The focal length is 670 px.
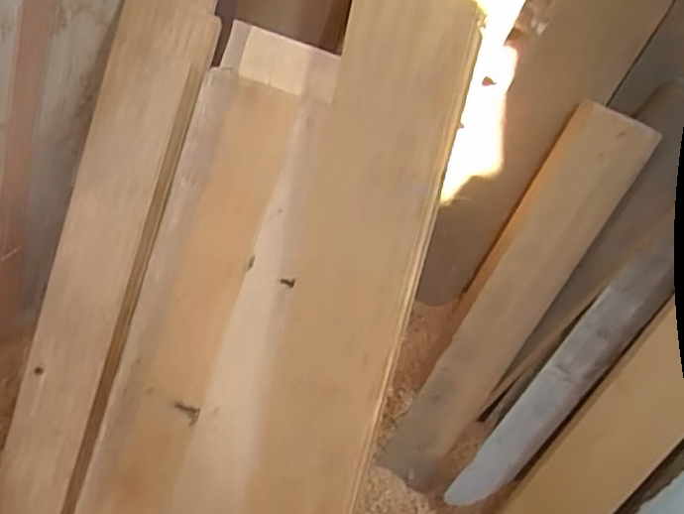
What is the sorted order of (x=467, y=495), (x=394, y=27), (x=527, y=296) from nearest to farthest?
1. (x=394, y=27)
2. (x=527, y=296)
3. (x=467, y=495)

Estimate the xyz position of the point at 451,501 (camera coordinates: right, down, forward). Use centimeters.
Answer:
(17.1, 38.2, 104.0)

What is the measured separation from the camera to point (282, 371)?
0.677 metres

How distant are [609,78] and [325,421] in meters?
0.522

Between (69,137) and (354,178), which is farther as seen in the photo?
(69,137)

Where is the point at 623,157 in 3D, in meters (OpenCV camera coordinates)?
(0.335, -0.119, 0.794)

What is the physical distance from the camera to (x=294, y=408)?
66.4 centimetres

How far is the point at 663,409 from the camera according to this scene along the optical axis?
33.04 inches

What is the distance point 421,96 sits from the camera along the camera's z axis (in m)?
0.545

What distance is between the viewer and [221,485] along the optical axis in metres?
0.720

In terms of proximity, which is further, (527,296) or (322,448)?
(527,296)

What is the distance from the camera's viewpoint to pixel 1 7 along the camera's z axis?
0.704m

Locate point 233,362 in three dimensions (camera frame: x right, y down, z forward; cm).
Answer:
(-11.6, 11.3, 71.2)

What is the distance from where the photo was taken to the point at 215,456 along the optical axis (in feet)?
2.353

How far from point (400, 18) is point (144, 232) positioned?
14.56 inches

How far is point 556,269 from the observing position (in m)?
0.868

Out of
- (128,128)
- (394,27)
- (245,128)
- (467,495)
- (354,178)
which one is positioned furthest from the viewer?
(467,495)

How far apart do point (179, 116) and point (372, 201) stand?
25.2 centimetres

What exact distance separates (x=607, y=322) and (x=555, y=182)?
8.97 inches

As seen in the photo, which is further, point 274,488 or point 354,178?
point 274,488

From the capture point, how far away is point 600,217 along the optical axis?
2.755 ft

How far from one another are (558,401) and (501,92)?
17.51 inches

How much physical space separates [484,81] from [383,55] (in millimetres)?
263
